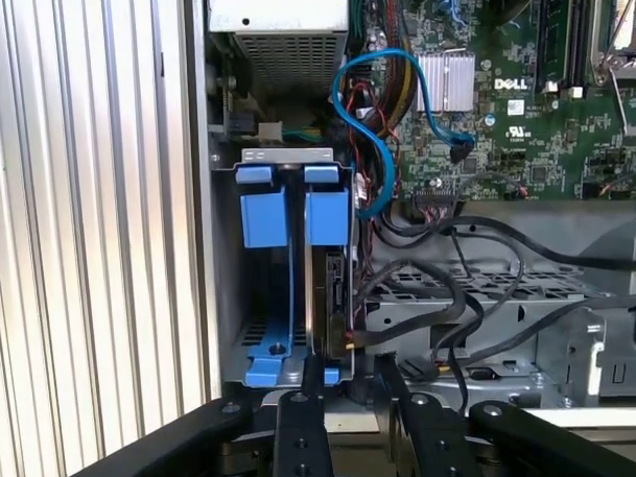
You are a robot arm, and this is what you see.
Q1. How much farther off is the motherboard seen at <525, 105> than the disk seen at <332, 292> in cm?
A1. ~11.8 cm

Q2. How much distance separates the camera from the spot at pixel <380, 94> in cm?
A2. ~30.7 cm

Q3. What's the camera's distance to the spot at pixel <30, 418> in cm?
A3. ~37.1 cm

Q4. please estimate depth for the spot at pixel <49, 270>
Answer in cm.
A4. ~35.7 cm

